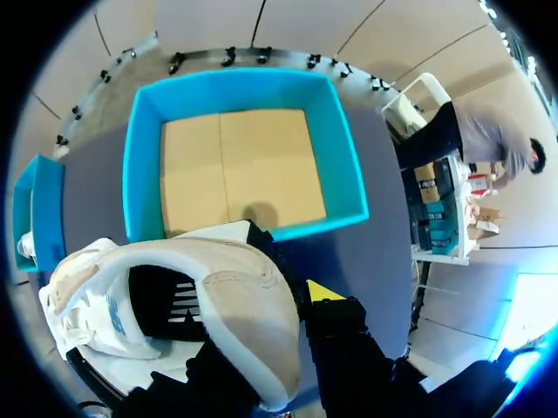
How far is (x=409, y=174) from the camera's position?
1209 millimetres

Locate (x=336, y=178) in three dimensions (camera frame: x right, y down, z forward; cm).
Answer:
(8.9, -7.2, 35.3)

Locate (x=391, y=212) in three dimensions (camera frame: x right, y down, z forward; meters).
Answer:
(0.301, -0.004, 0.492)

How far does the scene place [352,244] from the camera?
0.439 metres

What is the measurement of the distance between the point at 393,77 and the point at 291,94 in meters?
2.096

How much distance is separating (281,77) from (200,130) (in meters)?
0.204

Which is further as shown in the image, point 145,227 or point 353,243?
point 353,243

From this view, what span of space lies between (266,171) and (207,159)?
0.128 m

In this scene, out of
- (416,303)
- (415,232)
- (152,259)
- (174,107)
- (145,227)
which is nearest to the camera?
(152,259)

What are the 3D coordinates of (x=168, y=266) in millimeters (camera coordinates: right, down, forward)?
(-59, 25, 72)

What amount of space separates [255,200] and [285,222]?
0.252ft

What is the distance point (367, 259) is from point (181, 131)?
557 millimetres

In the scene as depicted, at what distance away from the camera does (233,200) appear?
355 mm

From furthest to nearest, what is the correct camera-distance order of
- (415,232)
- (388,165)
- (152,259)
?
(415,232) > (388,165) > (152,259)

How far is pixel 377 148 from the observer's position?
1.633 ft

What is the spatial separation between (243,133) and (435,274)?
2.126 metres

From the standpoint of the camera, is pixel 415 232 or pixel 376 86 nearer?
pixel 415 232

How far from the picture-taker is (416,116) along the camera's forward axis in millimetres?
1217

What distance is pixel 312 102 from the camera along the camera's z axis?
0.368 metres

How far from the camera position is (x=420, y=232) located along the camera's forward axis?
123.6cm

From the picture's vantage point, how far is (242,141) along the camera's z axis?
0.369 meters

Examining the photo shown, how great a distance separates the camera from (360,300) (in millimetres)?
440
